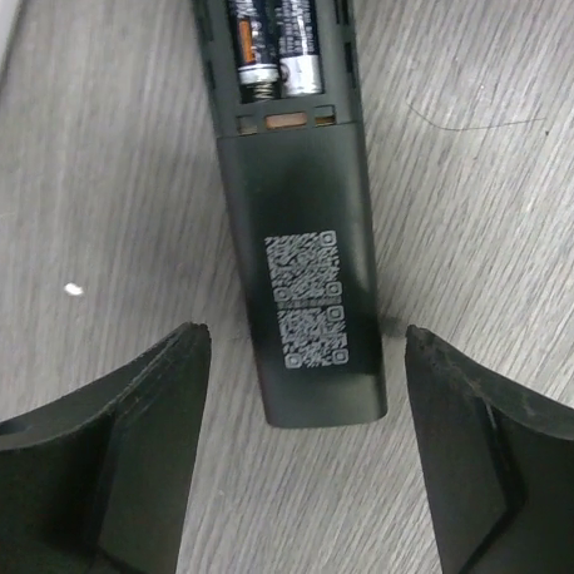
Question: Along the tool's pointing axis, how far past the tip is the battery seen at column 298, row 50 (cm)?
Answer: 3.4

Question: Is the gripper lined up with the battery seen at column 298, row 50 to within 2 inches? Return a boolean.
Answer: false

